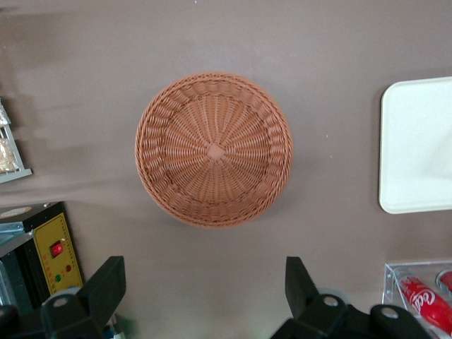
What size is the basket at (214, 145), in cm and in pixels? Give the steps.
True size ≈ 29.2 cm
Edges: (135, 149), (292, 149)
Size in the image = 292 - 135 = 157 px
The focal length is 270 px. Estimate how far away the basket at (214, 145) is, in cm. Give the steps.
Depth = focal length · true size / size in the image = 270 · 29.2 / 157 = 50.2 cm
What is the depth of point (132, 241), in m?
0.615
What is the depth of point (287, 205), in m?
0.585
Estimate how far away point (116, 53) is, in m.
0.527
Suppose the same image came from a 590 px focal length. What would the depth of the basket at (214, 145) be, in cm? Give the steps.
Depth = focal length · true size / size in the image = 590 · 29.2 / 157 = 109.7 cm
